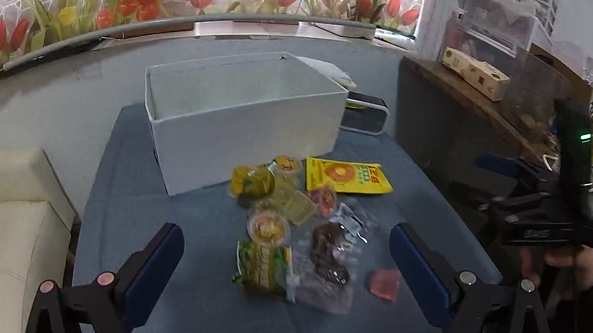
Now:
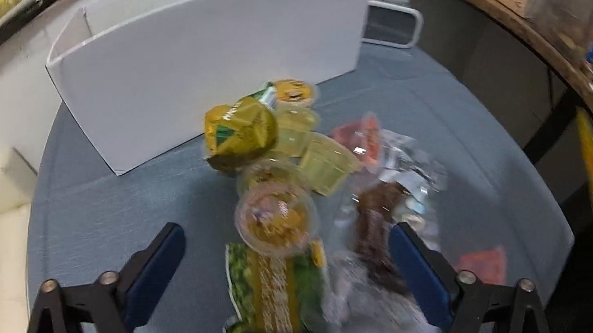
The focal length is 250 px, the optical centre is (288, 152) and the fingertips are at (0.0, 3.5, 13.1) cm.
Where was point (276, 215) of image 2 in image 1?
[268, 227]
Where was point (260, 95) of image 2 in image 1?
[268, 165]
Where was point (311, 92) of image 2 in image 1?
[298, 165]
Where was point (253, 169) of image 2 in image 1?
[259, 203]
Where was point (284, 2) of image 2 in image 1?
[289, 111]
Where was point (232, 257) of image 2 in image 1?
[241, 246]
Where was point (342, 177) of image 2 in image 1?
[307, 216]
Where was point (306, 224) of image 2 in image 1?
[283, 235]
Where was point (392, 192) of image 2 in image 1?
[335, 228]
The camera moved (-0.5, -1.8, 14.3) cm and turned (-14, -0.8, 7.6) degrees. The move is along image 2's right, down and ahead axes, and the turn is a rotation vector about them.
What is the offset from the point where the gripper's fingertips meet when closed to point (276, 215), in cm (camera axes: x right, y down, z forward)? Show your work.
In image 1: (268, 227)
Lens distortion: small
Corrected for the turn = (268, 227) rotated by (14, 0.8, -7.6) degrees = (278, 166)
Disparity in y = 166 - 215 = -49 px
Pixels from centre = 166 - 152 = 14 px
Depth = (focal length · move down - pixels from centre · move ahead) / disparity = (250 · (-1.8) - 14 · 14.3) / (-49) = (-450 - 200.2) / (-49) = -650.2 / (-49) = 13.3 cm
Right of the camera ≈ -0.7 cm
Down from the camera ≈ 3.5 cm
Offset = (right, down, depth) - fingertips = (-0.7, 3.5, 13.3) - (0.0, 3.5, 13.1) = (-0.7, 0.0, 0.2) cm
Between the fingers? yes
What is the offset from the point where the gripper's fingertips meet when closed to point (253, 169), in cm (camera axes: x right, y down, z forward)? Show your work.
In image 1: (259, 203)
Lens distortion: too large to triangulate
Depth ≈ 15.2 cm
Right of the camera = (x - centre x) · depth / focal length = (253 - 288) · 15.2 / 250 = -2.1 cm
Down from the camera = (y - centre y) · depth / focal length = (169 - 152) · 15.2 / 250 = 1.0 cm
Offset = (right, down, depth) - fingertips = (-2.1, 1.0, 15.2) - (0.0, 3.5, 13.1) = (-2.1, -2.5, 2.1) cm
Between the fingers? no
